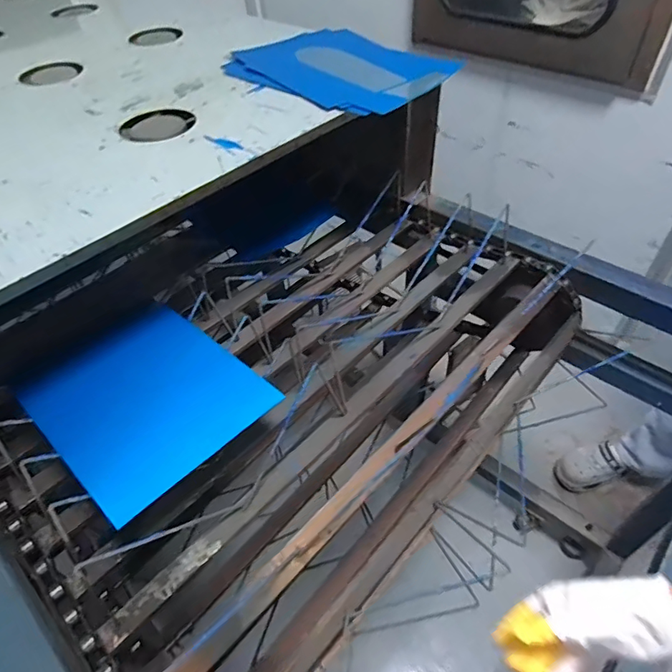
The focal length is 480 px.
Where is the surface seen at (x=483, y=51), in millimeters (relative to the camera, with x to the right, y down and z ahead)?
(457, -884, 1504)

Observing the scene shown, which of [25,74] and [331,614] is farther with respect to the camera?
[25,74]

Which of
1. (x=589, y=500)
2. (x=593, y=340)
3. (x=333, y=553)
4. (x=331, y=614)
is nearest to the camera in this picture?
(x=331, y=614)

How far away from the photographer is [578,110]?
4.635 ft

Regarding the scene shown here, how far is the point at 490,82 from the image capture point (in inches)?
61.16

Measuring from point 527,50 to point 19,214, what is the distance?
145.0cm

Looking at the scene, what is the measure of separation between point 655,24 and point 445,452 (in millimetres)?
1128

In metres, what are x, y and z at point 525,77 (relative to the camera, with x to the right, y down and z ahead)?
(0.576, -0.786, 1.474)

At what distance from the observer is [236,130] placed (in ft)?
2.184

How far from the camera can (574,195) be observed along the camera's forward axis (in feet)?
5.102

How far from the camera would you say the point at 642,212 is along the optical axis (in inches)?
57.96

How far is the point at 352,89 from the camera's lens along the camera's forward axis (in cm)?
74.3

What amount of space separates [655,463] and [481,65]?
1.298m

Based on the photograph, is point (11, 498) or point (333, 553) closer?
point (11, 498)

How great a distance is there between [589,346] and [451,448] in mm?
329

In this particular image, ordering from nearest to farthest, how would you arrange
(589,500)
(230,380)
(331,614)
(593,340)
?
(331,614), (230,380), (593,340), (589,500)

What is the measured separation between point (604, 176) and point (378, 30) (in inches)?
45.09

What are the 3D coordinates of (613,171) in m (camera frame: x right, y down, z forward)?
(0.828, -0.491, 1.446)

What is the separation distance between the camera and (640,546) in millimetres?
1149

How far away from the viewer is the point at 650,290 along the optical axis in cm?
76.5

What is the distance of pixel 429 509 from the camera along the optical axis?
0.612 meters

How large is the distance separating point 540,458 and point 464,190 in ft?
3.208

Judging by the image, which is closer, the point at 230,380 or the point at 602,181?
the point at 230,380
